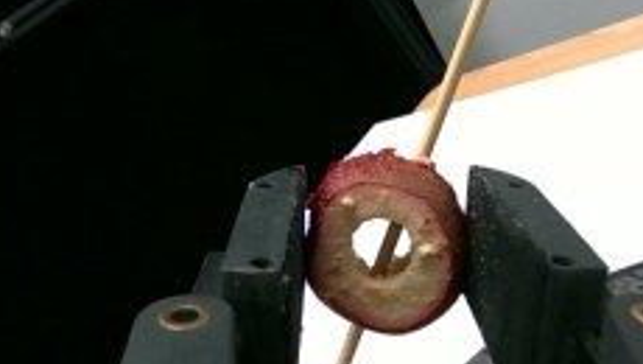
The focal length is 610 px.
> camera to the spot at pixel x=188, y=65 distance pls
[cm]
128.1cm
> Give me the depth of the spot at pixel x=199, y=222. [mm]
1267mm
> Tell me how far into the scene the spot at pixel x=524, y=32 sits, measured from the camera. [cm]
157.4cm
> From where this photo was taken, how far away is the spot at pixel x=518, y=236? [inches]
3.2in
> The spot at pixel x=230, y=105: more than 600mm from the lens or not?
yep
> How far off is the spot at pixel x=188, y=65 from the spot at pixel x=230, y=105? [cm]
12.0cm
